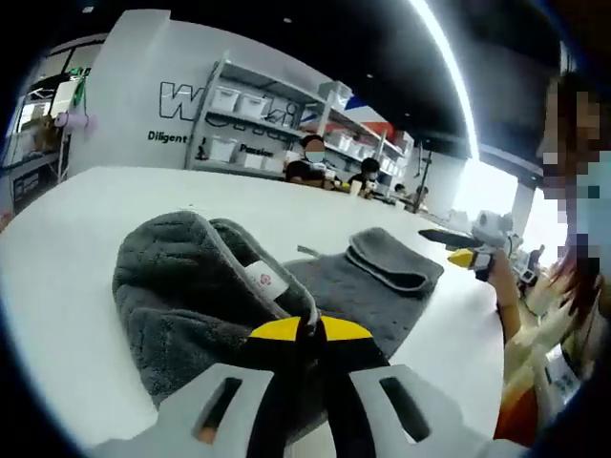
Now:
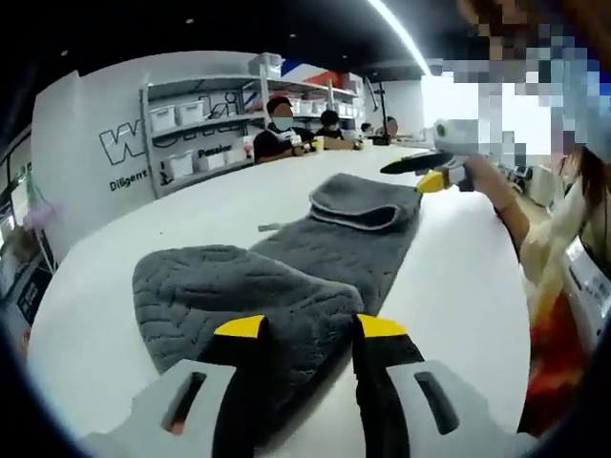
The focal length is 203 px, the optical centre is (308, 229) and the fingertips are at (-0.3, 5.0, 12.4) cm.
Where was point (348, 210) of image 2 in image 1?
[381, 264]
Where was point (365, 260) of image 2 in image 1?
[386, 313]
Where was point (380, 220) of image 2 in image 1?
[407, 284]
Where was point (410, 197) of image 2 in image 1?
[433, 271]
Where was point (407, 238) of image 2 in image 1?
[422, 305]
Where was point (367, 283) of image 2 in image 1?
[386, 332]
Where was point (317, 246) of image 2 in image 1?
[348, 286]
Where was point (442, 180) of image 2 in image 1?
[470, 260]
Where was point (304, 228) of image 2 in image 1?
[339, 265]
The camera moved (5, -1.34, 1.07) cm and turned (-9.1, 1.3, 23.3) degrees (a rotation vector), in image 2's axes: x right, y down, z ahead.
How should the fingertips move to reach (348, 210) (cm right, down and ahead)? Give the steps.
Match in image 1: (381, 264)
Lens distortion: too large to triangulate
Estimated depth ~ 29.0 cm
Right of the camera = (x - centre x) * depth / focal length = (348 - 308) * 29.0 / 203 = 5.7 cm
Down from the camera = (y - centre y) * depth / focal length = (210 - 229) * 29.0 / 203 = -2.7 cm
Offset = (right, down, depth) - fingertips = (5.7, -2.7, 29.0) - (-0.3, 5.0, 12.4) = (6.0, -7.7, 16.6) cm
Between the fingers? no
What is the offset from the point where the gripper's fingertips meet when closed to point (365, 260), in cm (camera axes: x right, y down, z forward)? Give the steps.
Match in image 1: (386, 313)
Lens distortion: too large to triangulate
Estimated depth ~ 19.8 cm
Right of the camera ~ 5.7 cm
Down from the camera ~ 3.2 cm
Offset = (right, down, depth) - fingertips = (5.7, 3.2, 19.8) - (-0.3, 5.0, 12.4) = (6.0, -1.8, 7.4) cm
Between the fingers? no
